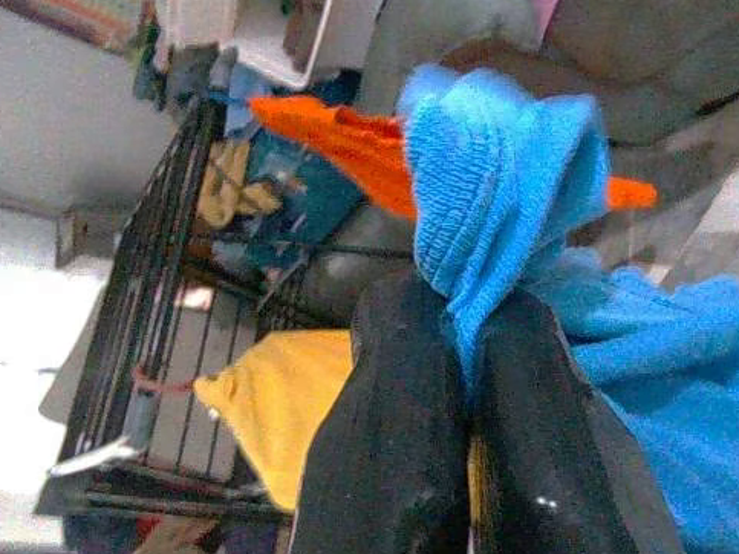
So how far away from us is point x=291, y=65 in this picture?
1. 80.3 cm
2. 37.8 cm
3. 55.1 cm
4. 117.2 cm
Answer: 4. 117.2 cm
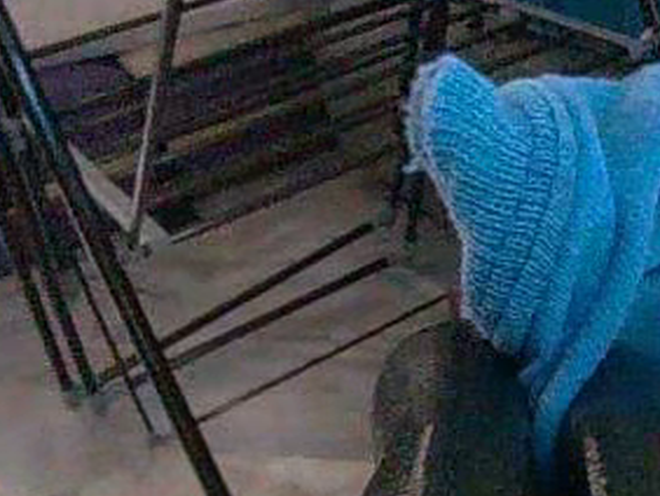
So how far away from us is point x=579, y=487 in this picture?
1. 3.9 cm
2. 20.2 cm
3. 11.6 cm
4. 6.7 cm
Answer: 4. 6.7 cm
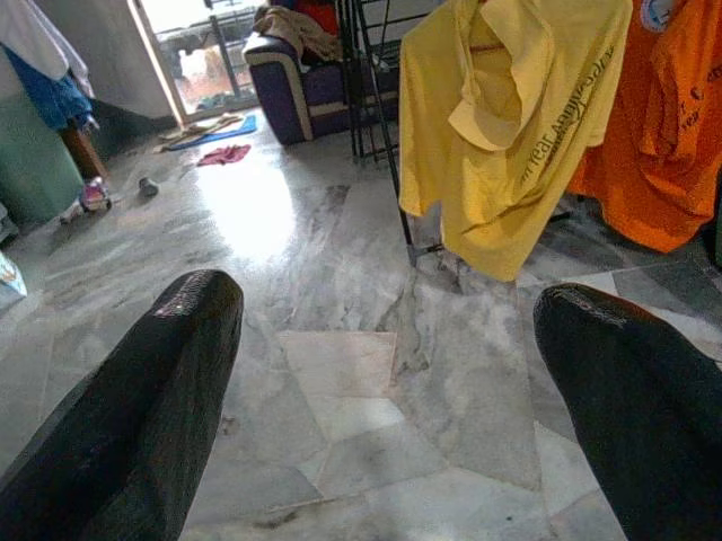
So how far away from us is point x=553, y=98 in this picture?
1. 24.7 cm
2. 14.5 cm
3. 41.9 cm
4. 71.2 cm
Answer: 4. 71.2 cm
